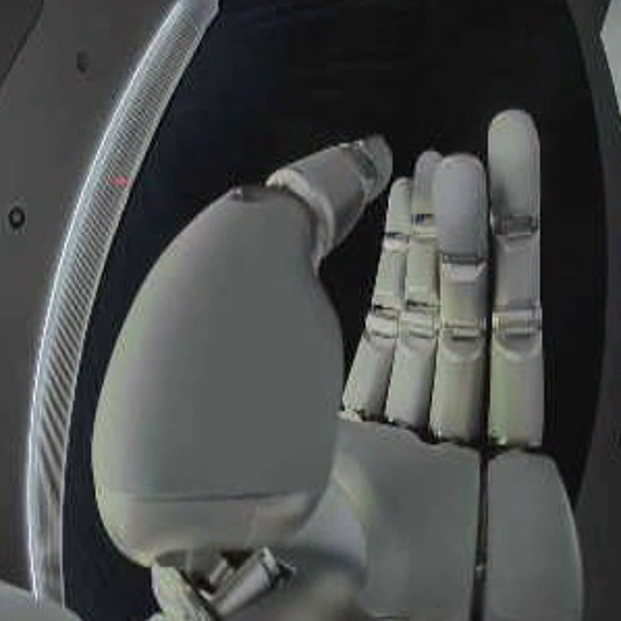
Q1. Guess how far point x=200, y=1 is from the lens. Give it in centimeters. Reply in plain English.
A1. 104.8 cm from the camera.

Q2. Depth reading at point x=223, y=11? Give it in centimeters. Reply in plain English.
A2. 108.1 cm or so.

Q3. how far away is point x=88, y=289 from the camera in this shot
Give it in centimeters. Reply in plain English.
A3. 115.3 cm, roughly.

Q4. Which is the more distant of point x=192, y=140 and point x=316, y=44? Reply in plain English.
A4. Looks like point x=192, y=140.

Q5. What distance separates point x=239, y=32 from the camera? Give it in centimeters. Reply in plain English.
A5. It's roughly 97.5 cm from the lens.

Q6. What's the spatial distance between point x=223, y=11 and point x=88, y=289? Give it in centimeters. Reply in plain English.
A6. I get 131.2 cm.

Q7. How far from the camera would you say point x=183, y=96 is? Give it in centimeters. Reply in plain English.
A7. Point x=183, y=96 sits about 108.3 cm away.

